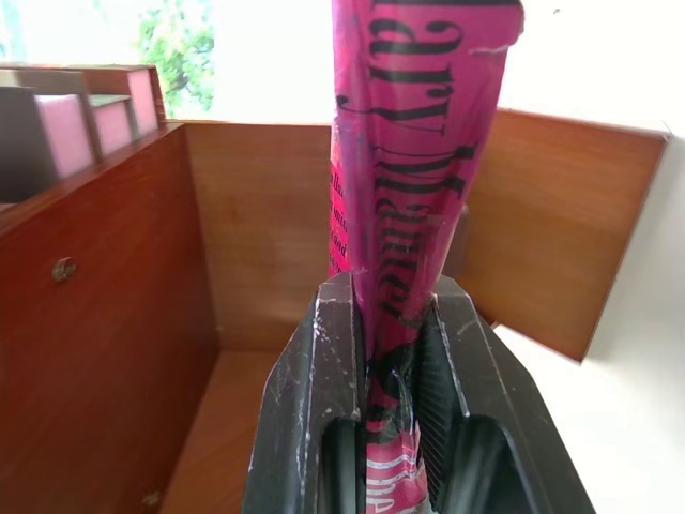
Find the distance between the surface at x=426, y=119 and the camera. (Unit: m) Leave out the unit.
0.057
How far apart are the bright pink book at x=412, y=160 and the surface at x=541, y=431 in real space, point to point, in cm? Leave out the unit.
4.2
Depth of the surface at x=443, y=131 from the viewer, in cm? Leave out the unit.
5.8
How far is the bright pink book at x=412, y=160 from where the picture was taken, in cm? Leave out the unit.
5.9
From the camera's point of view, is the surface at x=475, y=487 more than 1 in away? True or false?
true
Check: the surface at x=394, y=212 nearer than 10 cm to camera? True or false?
true
